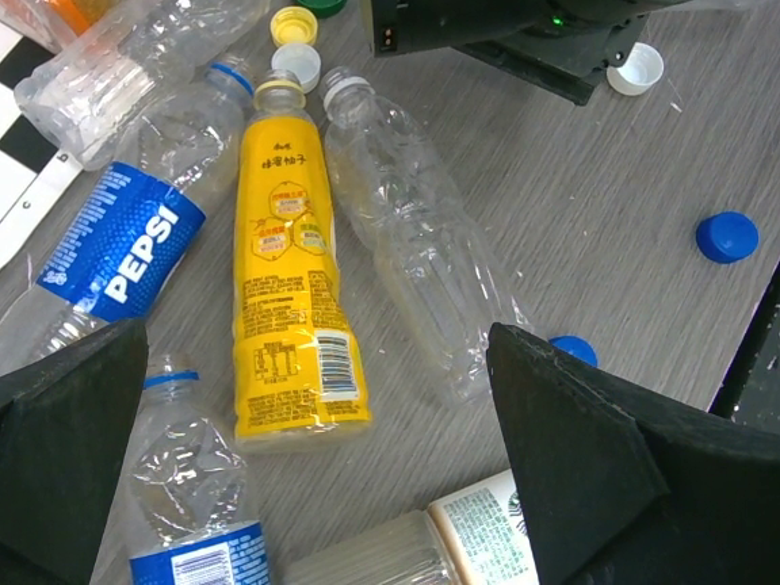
Q1. which way should the gripper go, right or left, to give the blue cap at pixel x=725, y=232 more room?
A1. left

Q2. Assuming the fingertips can cover 5 in in a straight line, is the bottle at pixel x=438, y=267 too far for them to reach?
A2. yes

Q3. To put the white cap at pixel x=642, y=76 at the blue cap at pixel x=725, y=232, which way in the frame must it move? Answer with up or down.
A3. down

Q4. Judging by the picture, is the gripper right of the white cap at pixel x=642, y=76 or left of it?
A4. left

Q5. Suppose the gripper extends 8.2 in forward. Do the fingertips end up beyond the point level with the blue cap at pixel x=725, y=232?
A5. yes

Q6. Say the robot moves its gripper 4 in forward in the direction it's pointing. Would the fingertips end up past where they'd be level with the white cap at pixel x=642, y=76?
A6. no

